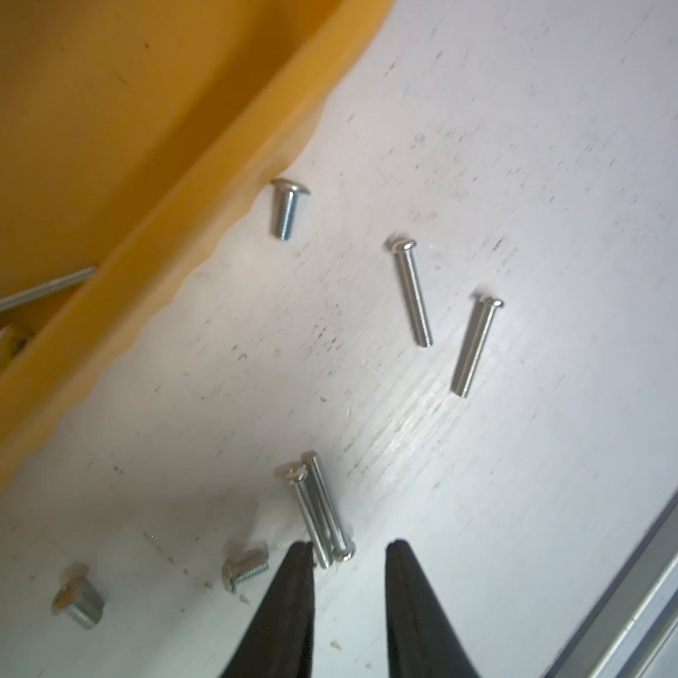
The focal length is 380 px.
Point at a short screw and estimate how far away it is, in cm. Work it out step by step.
Location: (288, 189)
Edges: (273, 225), (293, 182)
Size in pixels = √((293 − 273)² + (225 − 182)²) = 47 px
Real size ≈ 1.3 cm
Depth = focal length × real size / size in pixels = 380 × 1.3 / 47 = 10.5 cm
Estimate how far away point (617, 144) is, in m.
0.13
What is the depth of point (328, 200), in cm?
11.6
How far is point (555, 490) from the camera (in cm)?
13.6
